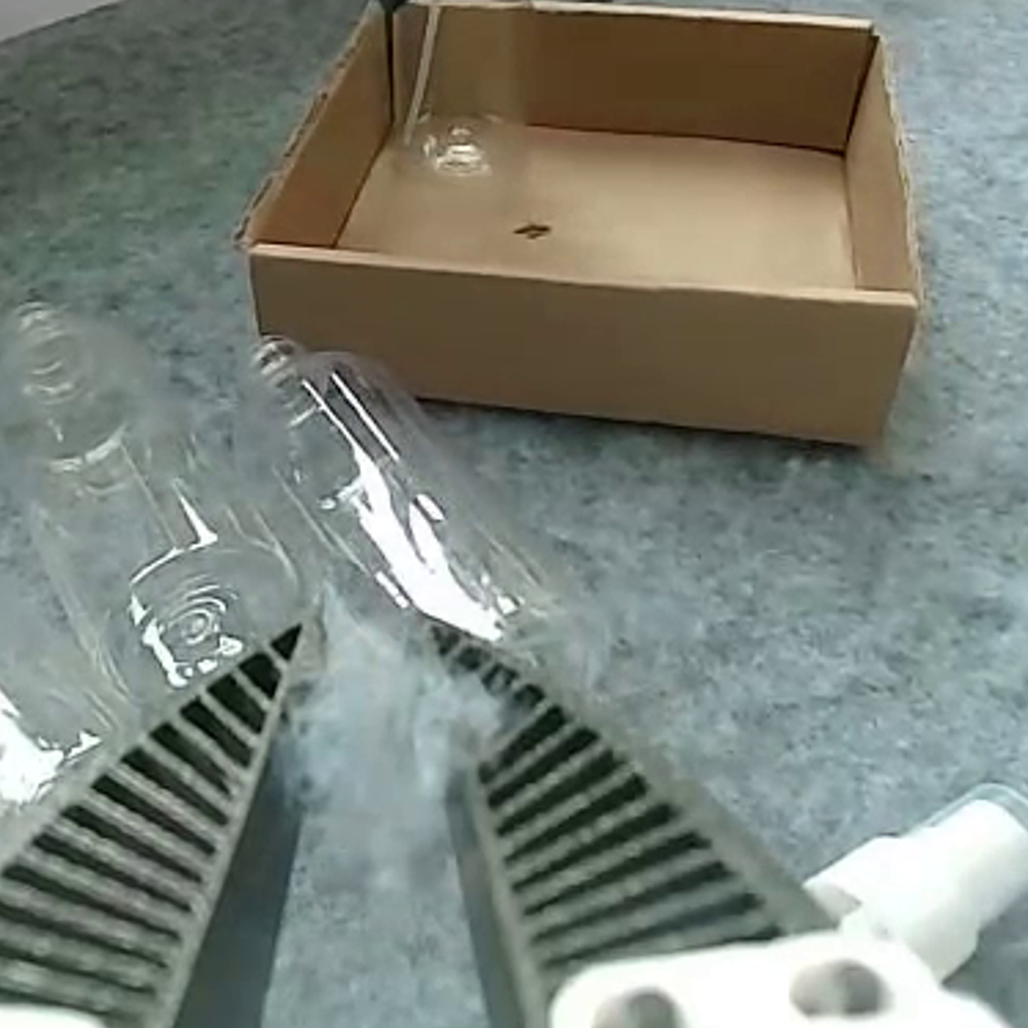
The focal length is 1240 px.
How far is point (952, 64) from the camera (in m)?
0.441
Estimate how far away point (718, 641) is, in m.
0.254
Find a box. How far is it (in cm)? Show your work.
Location: (614, 355)
Opposite edges: (277, 170), (916, 239)
Size in pixels = sqrt((916 - 277)^2 + (239 - 170)^2) = 643 px
Actual size: about 15.8 cm
Depth = focal length * actual size / size in pixels = 1240 * 15.8 / 643 = 30.5 cm
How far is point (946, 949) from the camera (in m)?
0.190
